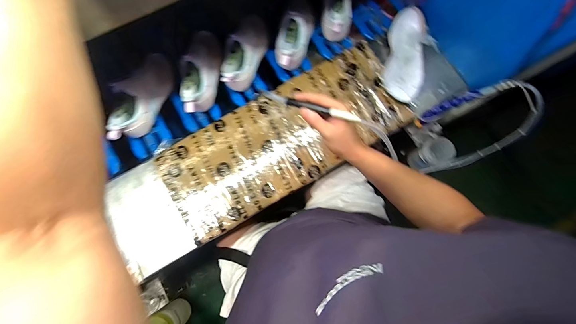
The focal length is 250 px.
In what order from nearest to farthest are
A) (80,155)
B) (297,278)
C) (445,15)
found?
1. (80,155)
2. (297,278)
3. (445,15)

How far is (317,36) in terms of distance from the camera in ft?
2.360

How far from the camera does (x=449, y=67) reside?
667mm

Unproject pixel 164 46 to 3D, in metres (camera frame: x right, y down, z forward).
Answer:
(-0.358, -0.333, 0.733)

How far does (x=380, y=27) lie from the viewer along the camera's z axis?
2.375 feet

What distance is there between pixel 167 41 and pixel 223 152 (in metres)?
0.398

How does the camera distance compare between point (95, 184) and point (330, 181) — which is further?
point (330, 181)

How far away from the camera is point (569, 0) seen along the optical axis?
16.65 inches

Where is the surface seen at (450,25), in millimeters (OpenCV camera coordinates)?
(468, -392, 729)

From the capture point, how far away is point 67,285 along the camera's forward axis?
15.9cm

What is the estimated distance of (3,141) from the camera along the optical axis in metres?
0.150

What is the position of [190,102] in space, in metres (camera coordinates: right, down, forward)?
(-0.224, -0.137, 0.582)

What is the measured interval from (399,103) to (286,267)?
50.9 cm

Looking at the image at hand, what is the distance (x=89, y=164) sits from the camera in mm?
194

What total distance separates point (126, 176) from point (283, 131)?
0.379m

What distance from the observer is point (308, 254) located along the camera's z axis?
0.302 metres

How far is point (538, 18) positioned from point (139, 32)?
93.7 centimetres

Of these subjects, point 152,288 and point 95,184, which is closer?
point 95,184

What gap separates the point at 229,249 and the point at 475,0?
2.829 feet

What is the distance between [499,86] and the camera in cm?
50.7

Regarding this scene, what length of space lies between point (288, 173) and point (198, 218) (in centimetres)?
22.5

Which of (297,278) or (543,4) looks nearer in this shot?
(297,278)

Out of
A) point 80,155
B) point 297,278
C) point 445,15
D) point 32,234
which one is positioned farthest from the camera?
point 445,15
